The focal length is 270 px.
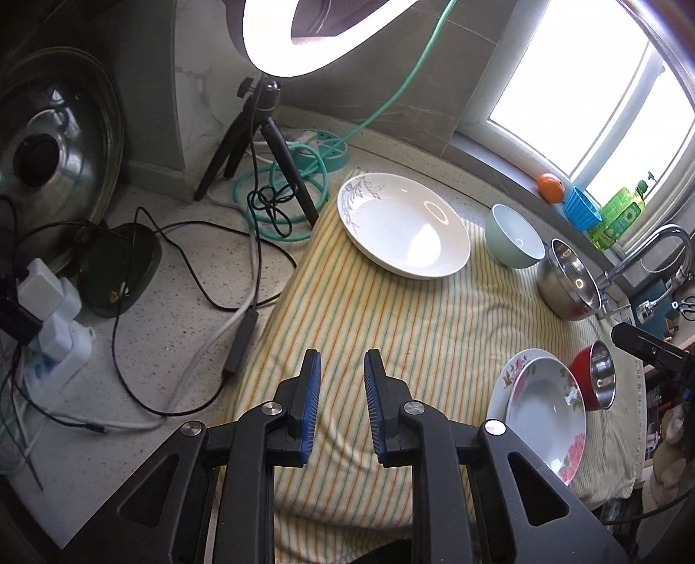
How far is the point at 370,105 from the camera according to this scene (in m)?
0.428

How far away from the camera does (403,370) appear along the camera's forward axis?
0.246m

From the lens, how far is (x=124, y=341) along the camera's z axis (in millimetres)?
215

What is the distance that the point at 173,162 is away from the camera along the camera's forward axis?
291mm

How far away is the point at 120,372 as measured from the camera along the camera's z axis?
19.7cm

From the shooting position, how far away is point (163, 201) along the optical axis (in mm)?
320

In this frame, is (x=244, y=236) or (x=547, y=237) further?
(x=547, y=237)

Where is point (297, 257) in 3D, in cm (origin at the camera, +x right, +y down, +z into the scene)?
(-5.5, -3.7, 32.0)

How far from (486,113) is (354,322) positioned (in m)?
0.571

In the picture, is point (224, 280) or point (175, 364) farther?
point (224, 280)

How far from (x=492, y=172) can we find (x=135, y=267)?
63.4 cm

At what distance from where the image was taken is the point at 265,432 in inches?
2.78

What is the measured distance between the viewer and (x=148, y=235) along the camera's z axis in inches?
10.64

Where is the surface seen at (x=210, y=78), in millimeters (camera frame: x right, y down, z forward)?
(-176, -280, 240)

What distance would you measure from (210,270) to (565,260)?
55.5 cm

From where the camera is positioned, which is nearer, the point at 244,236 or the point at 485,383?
the point at 485,383

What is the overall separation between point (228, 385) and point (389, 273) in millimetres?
208

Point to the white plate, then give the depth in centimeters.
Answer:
(404, 226), 34.4 centimeters
